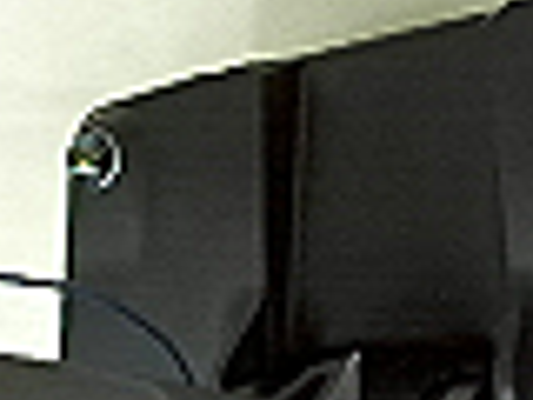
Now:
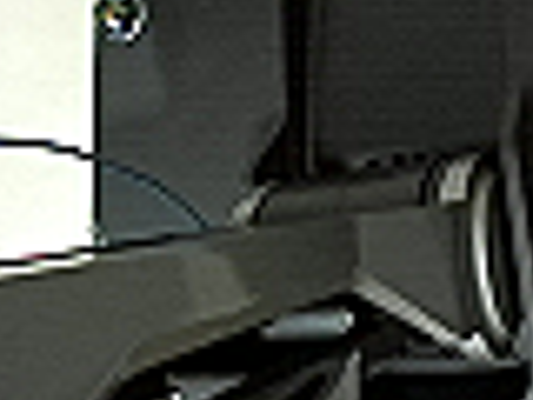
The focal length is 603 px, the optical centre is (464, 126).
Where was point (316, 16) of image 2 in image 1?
[302, 168]
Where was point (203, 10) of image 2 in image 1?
[181, 158]
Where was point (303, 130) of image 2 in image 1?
[283, 301]
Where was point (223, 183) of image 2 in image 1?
[194, 359]
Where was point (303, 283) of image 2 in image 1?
out of view
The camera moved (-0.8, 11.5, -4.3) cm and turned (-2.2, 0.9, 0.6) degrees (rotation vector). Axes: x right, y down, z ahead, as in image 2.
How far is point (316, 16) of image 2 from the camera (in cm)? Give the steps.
Same point in image 1: (302, 168)
Lens distortion: small
Corrected for the turn = (302, 168) rotated by (2.2, -0.9, -0.6) degrees = (292, 147)
Parallax in y = 147 − 16 = 131 px
Pixels from centre = 147 − 126 = 21 px
Depth = (focal length × move down − pixels from centre × move ahead) / parallax = (603 × 11.5 − 21 × (-4.3)) / 131 = (6934.5 − (-90.3)) / 131 = 7024.8 / 131 = 53.6 cm
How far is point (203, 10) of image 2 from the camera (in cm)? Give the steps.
Same point in image 1: (181, 158)
Lens distortion: small
Corrected for the turn = (181, 158) rotated by (2.2, -0.9, -0.6) degrees = (170, 138)
Parallax in y = 138 − 10 = 128 px
Pixels from centre = 138 − 126 = 12 px
Depth = (focal length × move down − pixels from centre × move ahead) / parallax = (603 × 11.5 − 12 × (-4.3)) / 128 = (6934.5 − (-51.6)) / 128 = 6986.1 / 128 = 54.6 cm
